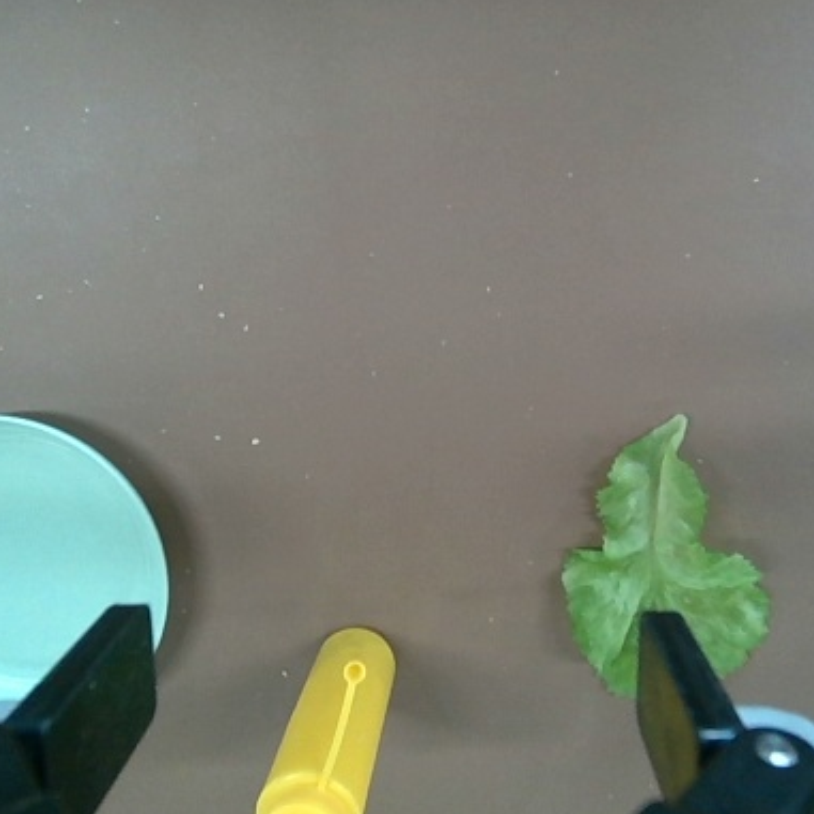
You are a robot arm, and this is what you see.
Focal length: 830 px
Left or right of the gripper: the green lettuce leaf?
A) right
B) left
A)
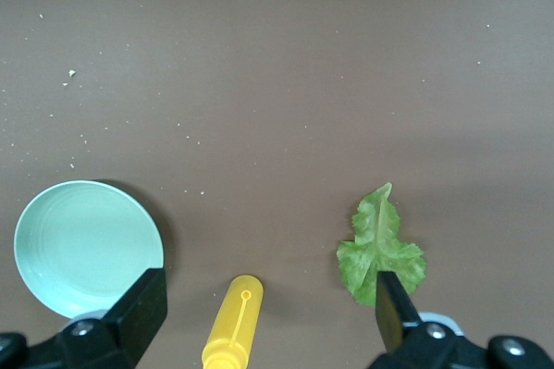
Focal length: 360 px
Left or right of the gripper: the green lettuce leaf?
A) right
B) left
A)
